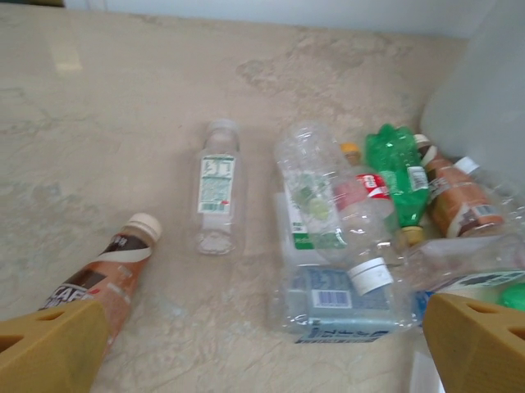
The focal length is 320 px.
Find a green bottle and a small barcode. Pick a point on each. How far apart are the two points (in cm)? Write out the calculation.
Green bottle: at (392, 155), depth ≈ 39.7 cm
Small barcode: at (329, 299), depth ≈ 26.2 cm
Gap across the image ≈ 17.3 cm
Depth gap = 39.7 - 26.2 = 13.5 cm
Straight-line distance = √(gap across the image² + depth gap²) = √(17.3² + 13.5²) = 21.9 cm
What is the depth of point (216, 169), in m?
0.304
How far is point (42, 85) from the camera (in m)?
0.401
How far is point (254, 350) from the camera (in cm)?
28.0
